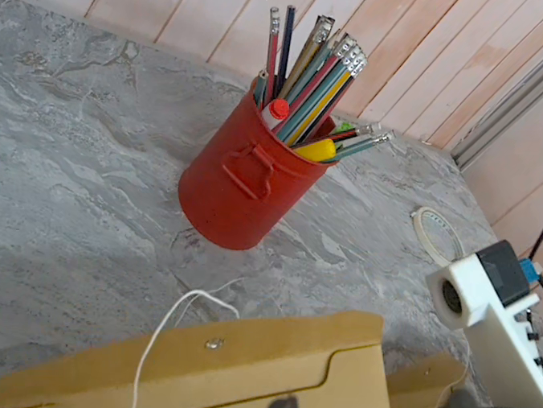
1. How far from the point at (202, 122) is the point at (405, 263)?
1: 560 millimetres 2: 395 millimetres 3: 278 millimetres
3: 278 millimetres
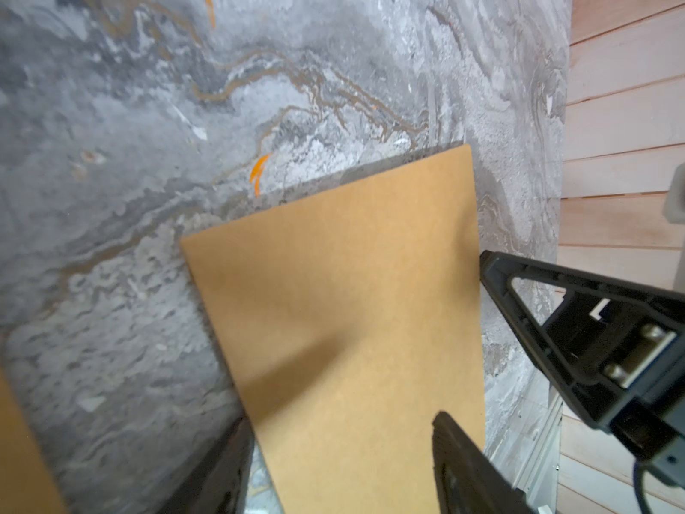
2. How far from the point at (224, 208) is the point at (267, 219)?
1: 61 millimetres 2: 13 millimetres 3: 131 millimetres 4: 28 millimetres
2: 13 millimetres
